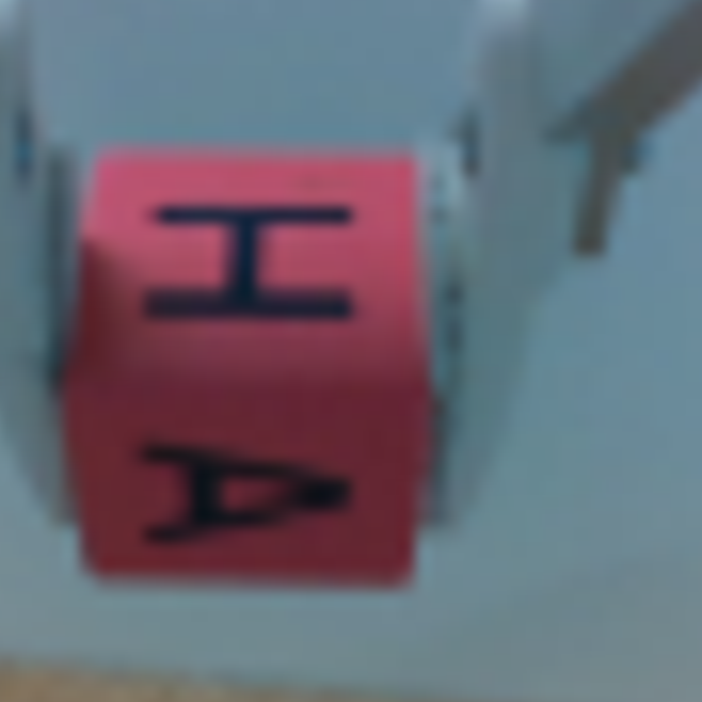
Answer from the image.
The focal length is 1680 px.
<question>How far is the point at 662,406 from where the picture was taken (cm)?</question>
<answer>41.0cm</answer>
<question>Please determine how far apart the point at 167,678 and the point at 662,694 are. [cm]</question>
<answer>13.2cm</answer>
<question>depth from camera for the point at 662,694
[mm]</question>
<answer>450mm</answer>
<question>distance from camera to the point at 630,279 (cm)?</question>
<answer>39.1cm</answer>
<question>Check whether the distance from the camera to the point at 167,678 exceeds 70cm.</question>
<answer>no</answer>
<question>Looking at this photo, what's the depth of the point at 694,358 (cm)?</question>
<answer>40.3cm</answer>
